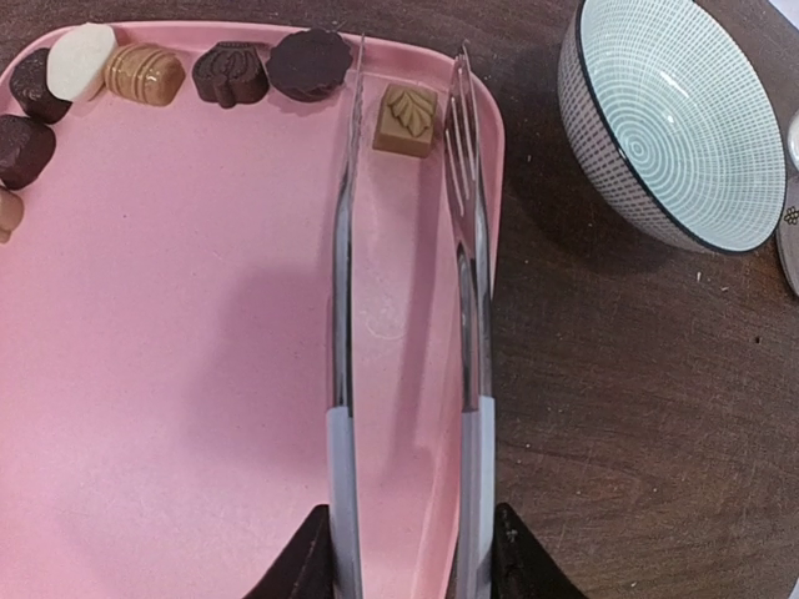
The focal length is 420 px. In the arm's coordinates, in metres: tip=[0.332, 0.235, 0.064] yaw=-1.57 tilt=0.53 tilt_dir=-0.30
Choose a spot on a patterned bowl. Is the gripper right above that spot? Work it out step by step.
Patterned bowl: at (669, 121)
Spot straight below the gripper: (387, 464)
Offset right in the image ≈ 0.129 m
Offset up in the image ≈ 0.137 m
Image right, in the arm's axes = (cos(yaw), sin(yaw)) = (cos(-1.57), sin(-1.57)) = (0.001, -1.000)
Image up, in the arm's axes = (-sin(yaw), cos(yaw)) = (1.000, 0.001)
Move = offset right * image right + offset up * image up = 0.129 * (0.001, -1.000) + 0.137 * (1.000, 0.001) = (0.137, -0.129) m
Goal = tip + move = (0.332, 0.235) + (0.137, -0.129) = (0.469, 0.106) m
Length of the move = sqrt(0.137^2 + (-0.129)^2) = 0.188 m
Lined up (within 0.02 m)? 0.188 >= 0.02, so no
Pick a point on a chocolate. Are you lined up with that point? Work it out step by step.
Chocolate: at (229, 74)
Spot straight below the gripper: (387, 464)
Offset right in the image ≈ -0.056 m
Offset up in the image ≈ 0.136 m
Image right, in the arm's axes = (cos(yaw), sin(yaw)) = (cos(-1.57), sin(-1.57)) = (0.001, -1.000)
Image up, in the arm's axes = (-sin(yaw), cos(yaw)) = (1.000, 0.001)
Move = offset right * image right + offset up * image up = -0.056 * (0.001, -1.000) + 0.136 * (1.000, 0.001) = (0.136, 0.056) m
Goal = tip + move = (0.332, 0.235) + (0.136, 0.056) = (0.468, 0.291) m
Length of the move = sqrt(0.136^2 + 0.056^2) = 0.147 m
Lined up (within 0.02 m)? 0.147 >= 0.02, so no
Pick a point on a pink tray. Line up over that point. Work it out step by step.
Pink tray: at (165, 265)
Spot straight below the gripper: (387, 464)
Offset right in the image ≈ -0.078 m
Offset up in the image ≈ 0.071 m
Image right, in the arm's axes = (cos(yaw), sin(yaw)) = (cos(-1.57), sin(-1.57)) = (0.001, -1.000)
Image up, in the arm's axes = (-sin(yaw), cos(yaw)) = (1.000, 0.001)
Move = offset right * image right + offset up * image up = -0.078 * (0.001, -1.000) + 0.071 * (1.000, 0.001) = (0.071, 0.078) m
Goal = tip + move = (0.332, 0.235) + (0.071, 0.078) = (0.403, 0.313) m
Length of the move = sqrt(0.071^2 + 0.078^2) = 0.105 m
Lined up before moving (within 0.02 m)? 0.105 >= 0.02, so no
